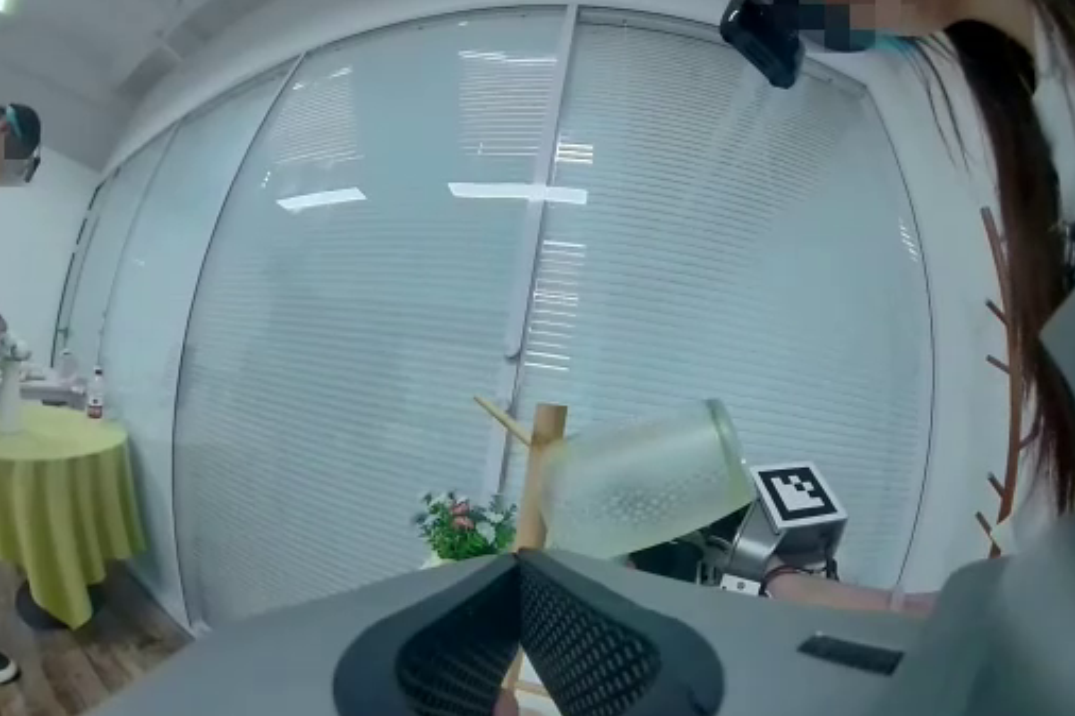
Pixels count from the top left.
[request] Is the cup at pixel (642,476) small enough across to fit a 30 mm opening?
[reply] nope
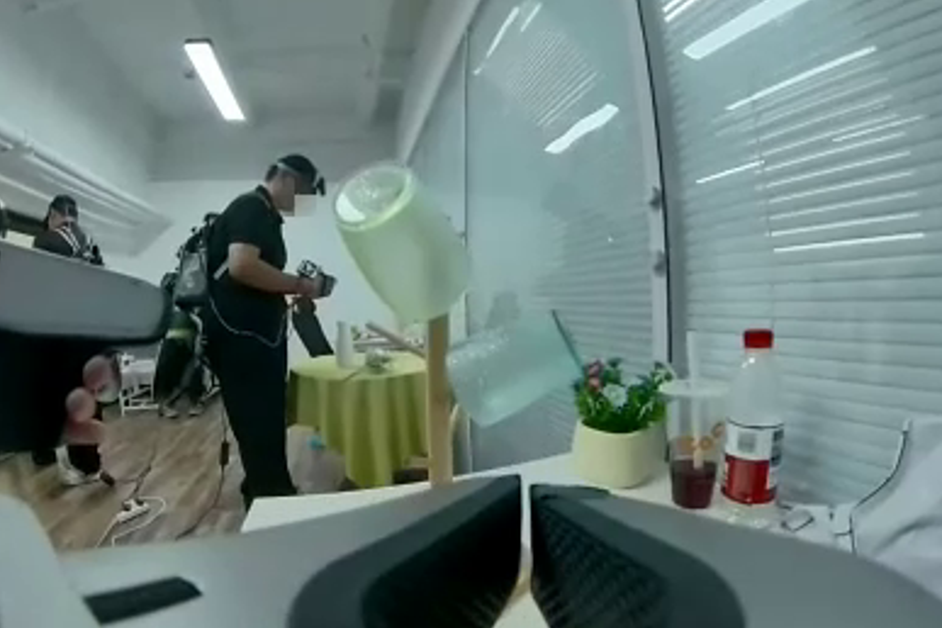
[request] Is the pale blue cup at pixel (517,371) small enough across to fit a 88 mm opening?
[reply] yep
